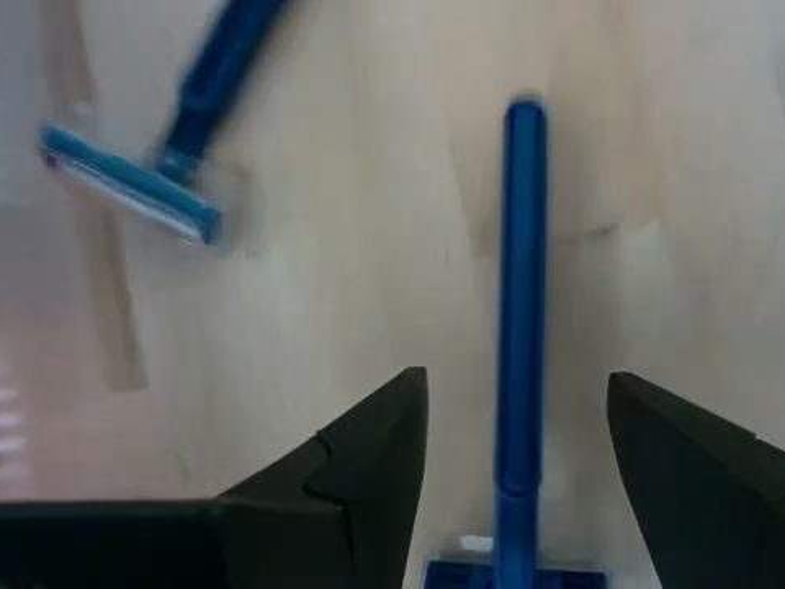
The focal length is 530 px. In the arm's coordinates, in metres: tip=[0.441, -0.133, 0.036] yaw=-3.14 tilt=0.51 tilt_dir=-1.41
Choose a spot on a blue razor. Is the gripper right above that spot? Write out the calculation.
Blue razor: at (525, 311)
Going straight down, the gripper lands at: (519, 392)
Error right in the image ≈ 0.002 m
Error up in the image ≈ 0.016 m
Image right, in the arm's axes = (cos(yaw), sin(yaw)) = (cos(-3.14), sin(-3.14)) = (-1.000, -0.002)
Image up, in the arm's axes = (-sin(yaw), cos(yaw)) = (0.002, -1.000)
Move = error right × image right + error up × image up = 0.002 × (-1.000, -0.002) + 0.016 × (0.002, -1.000) = (-0.002, -0.016) m
New position = tip + move = (0.441, -0.133) + (-0.002, -0.016) = (0.439, -0.149) m
Length of the move = √((-0.002)² + (-0.016)²) = 0.016 m
Lined up (within 0.02 m)? 0.016 < 0.02, so yes
